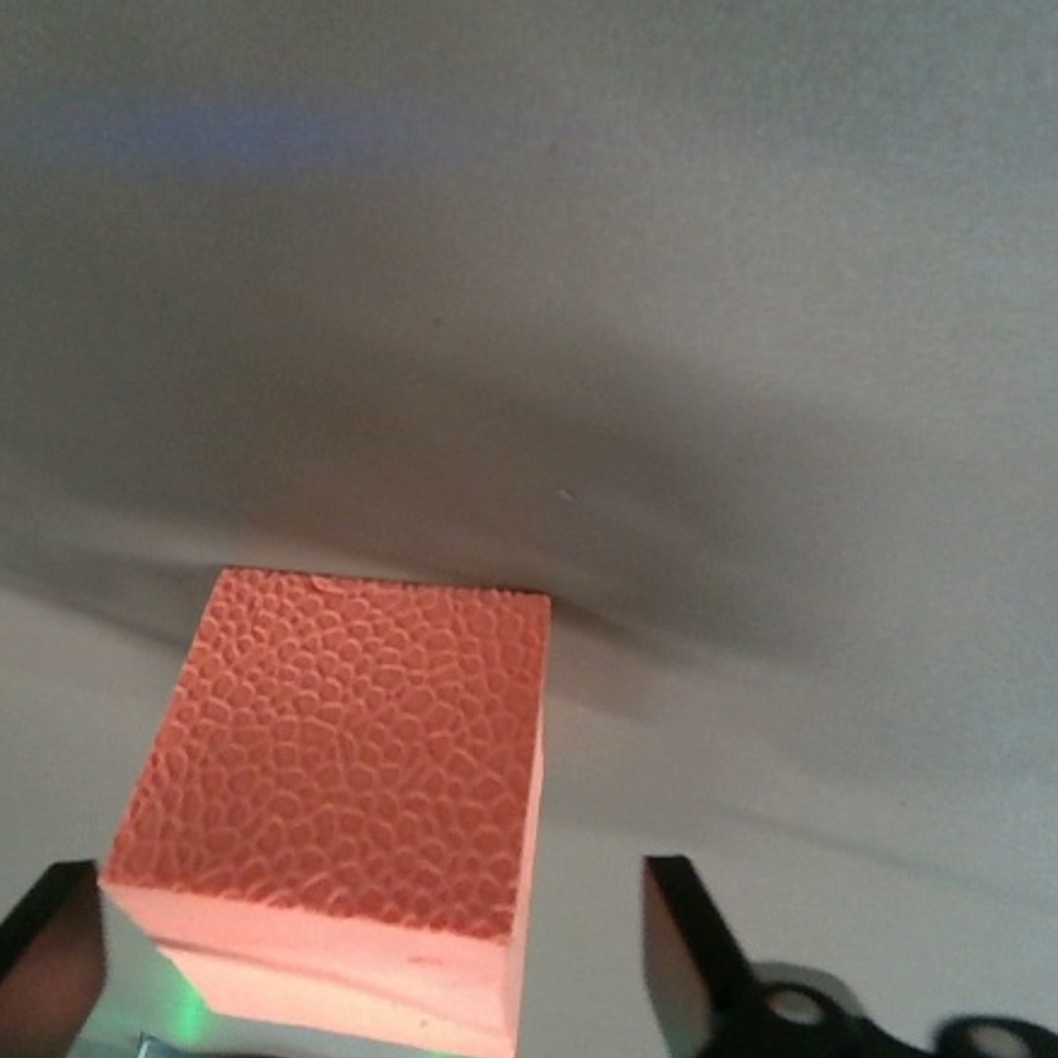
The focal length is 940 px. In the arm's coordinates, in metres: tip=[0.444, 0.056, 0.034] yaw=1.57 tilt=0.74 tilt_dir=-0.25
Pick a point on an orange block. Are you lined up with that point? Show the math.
Orange block: pixel (346, 776)
Spot straight below the gripper: (374, 875)
Offset right in the image ≈ -0.002 m
Offset up in the image ≈ 0.036 m
Image right, in the arm's axes = (cos(yaw), sin(yaw)) = (cos(1.57), sin(1.57)) = (0.001, 1.000)
Image up, in the arm's axes = (-sin(yaw), cos(yaw)) = (-1.000, 0.001)
Move = offset right × image right + offset up × image up = -0.002 × (0.001, 1.000) + 0.036 × (-1.000, 0.001) = (-0.036, -0.002) m
New position = tip + move = (0.444, 0.056) + (-0.036, -0.002) = (0.408, 0.054) m
Distance to move = √((-0.036)² + (-0.002)²) = 0.036 m
Lined up (within 0.02 m)? 0.036 ≥ 0.02, so no
